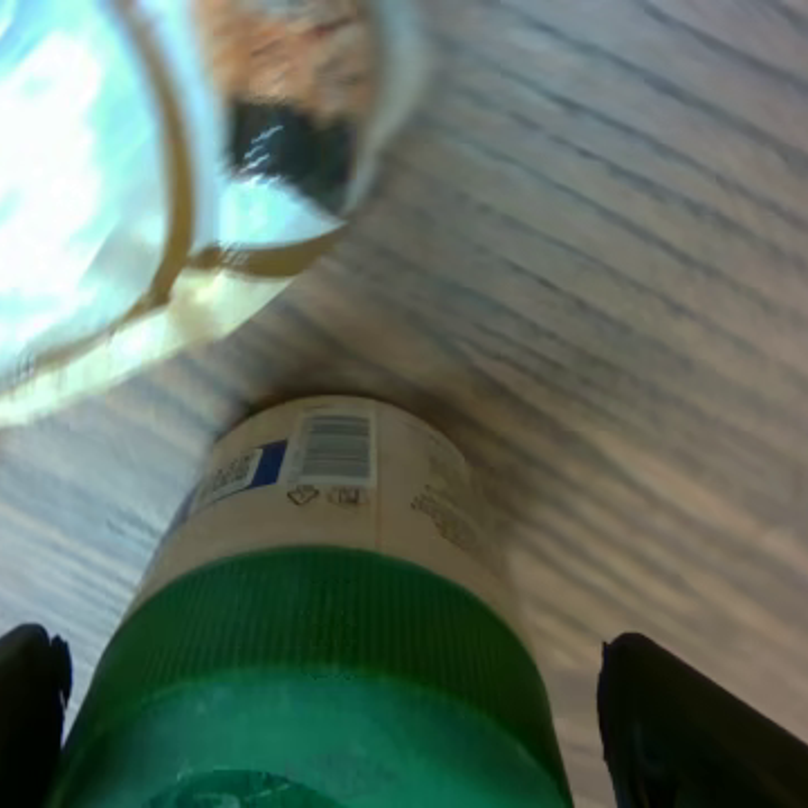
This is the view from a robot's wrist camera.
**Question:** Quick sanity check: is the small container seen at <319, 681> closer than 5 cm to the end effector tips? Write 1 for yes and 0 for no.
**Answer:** 1

